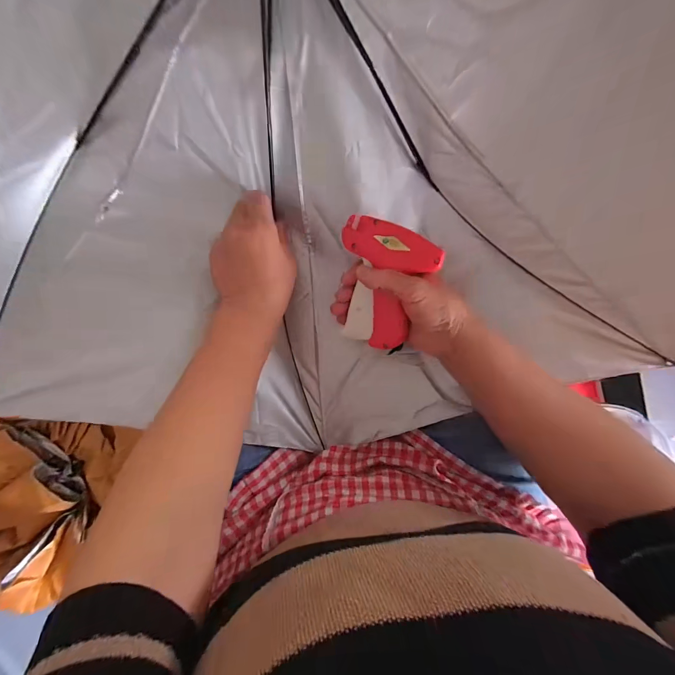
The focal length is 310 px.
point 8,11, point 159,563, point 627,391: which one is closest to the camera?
point 159,563

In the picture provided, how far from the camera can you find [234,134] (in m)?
0.293

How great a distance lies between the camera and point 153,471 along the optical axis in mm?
227

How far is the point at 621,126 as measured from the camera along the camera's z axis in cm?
26.4

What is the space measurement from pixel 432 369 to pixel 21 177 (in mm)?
429

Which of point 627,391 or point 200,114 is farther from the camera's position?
point 627,391

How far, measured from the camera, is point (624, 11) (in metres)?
0.235

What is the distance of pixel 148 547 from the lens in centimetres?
20.6

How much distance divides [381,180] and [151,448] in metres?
0.314

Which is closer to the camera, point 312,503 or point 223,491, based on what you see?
point 223,491

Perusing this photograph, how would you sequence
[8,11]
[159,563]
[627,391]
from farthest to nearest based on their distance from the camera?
1. [627,391]
2. [8,11]
3. [159,563]

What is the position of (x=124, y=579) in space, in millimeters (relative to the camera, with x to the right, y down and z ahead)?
(-131, 148, 189)

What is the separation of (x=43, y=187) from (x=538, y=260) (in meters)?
0.478

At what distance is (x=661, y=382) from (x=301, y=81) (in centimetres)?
126.9

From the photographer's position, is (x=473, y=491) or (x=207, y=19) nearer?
(x=207, y=19)

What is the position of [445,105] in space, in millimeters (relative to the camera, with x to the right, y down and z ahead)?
(97, -211, 280)

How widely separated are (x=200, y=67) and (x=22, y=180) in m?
0.191

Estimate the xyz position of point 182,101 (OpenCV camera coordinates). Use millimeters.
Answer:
(-140, -211, 273)

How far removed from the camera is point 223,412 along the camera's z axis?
0.272 m

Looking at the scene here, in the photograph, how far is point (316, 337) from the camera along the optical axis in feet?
1.207

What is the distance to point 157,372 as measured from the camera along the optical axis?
1.092 feet

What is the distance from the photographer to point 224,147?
298mm

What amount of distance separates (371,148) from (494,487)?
1.170ft
